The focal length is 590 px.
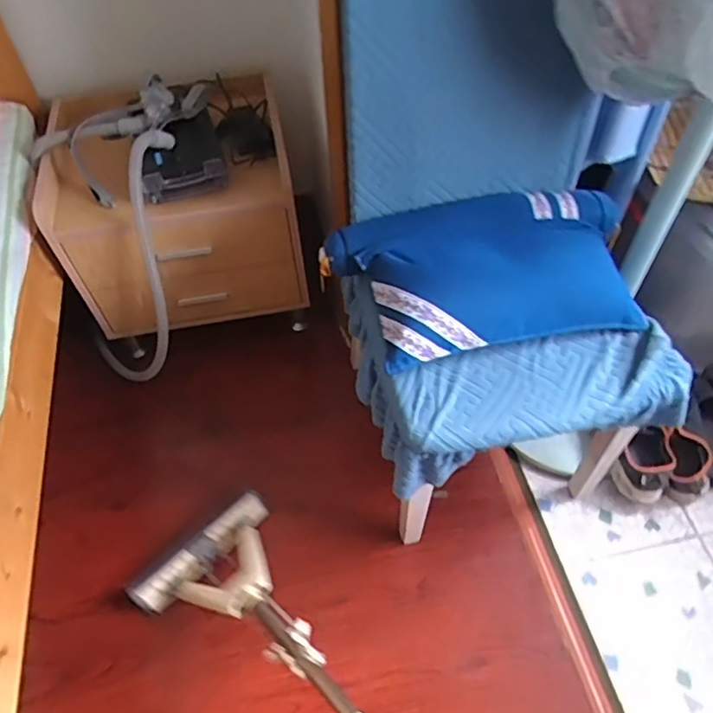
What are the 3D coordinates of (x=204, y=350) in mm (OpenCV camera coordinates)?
(-374, -16, 1445)

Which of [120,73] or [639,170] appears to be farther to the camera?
[120,73]

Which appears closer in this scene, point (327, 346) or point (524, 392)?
point (524, 392)

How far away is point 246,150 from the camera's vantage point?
1331mm

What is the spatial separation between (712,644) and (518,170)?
946 mm

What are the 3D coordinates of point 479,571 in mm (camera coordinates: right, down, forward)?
(248, 432, 1179)

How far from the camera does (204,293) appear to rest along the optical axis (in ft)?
4.52

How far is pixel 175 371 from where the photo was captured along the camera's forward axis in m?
1.42

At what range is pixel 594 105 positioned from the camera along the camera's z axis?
1.05 metres

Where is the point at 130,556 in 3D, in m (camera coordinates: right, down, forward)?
(-0.470, 0.416, 1.217)

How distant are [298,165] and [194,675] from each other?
128.7 cm

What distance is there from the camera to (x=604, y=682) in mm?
1055

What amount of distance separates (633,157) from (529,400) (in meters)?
0.59

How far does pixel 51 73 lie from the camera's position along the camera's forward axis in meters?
1.43

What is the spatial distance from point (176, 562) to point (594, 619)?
81.1 cm

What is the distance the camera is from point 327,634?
3.612 feet

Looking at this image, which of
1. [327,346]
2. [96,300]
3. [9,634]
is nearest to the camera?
[9,634]

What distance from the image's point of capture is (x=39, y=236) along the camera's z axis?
1190mm

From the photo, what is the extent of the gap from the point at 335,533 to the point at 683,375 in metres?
0.72

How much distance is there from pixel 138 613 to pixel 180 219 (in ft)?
2.64

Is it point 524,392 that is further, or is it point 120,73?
point 120,73

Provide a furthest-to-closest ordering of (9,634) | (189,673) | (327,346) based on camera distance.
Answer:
1. (327,346)
2. (189,673)
3. (9,634)

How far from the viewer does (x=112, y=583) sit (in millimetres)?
1185
